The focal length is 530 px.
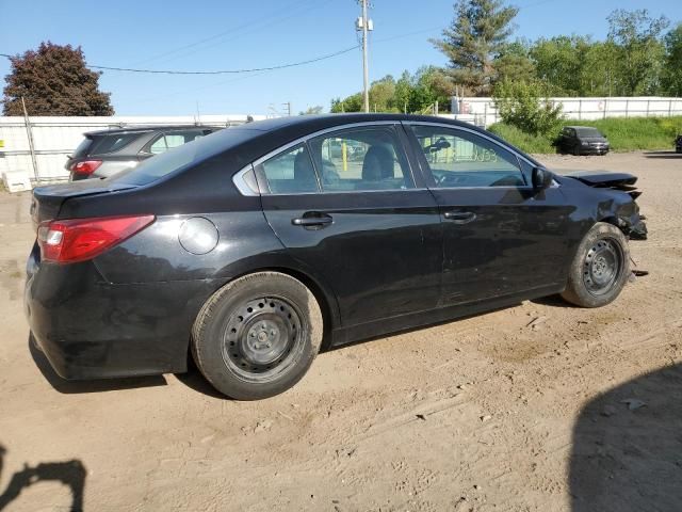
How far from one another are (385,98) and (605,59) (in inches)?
1130

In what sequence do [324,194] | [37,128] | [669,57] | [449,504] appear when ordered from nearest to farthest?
1. [449,504]
2. [324,194]
3. [37,128]
4. [669,57]

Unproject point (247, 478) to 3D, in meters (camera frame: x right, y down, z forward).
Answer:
(-0.42, 1.00, 2.39)

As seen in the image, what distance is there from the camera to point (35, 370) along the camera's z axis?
3477mm

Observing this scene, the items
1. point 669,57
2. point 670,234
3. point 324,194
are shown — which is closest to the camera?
point 324,194

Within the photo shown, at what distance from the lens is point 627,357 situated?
138 inches

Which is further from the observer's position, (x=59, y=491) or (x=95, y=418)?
(x=95, y=418)

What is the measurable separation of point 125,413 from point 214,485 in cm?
90

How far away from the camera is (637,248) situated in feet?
21.4

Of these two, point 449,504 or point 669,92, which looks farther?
point 669,92

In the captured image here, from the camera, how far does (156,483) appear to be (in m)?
2.36

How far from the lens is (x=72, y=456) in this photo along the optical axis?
2.56 metres

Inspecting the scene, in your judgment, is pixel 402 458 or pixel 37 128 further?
pixel 37 128

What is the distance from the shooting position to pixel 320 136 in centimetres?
324

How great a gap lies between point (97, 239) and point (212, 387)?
1144mm

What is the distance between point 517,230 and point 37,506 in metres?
3.20

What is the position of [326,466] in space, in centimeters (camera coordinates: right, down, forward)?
(-7, 98, 247)

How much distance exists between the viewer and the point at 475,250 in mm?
3588

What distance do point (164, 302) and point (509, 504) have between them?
1844 mm

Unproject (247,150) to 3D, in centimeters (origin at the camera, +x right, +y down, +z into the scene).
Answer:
(-53, -60, 302)

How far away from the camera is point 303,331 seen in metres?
3.12

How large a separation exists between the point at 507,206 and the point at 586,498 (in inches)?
80.5

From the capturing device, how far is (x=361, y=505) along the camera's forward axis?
2203mm
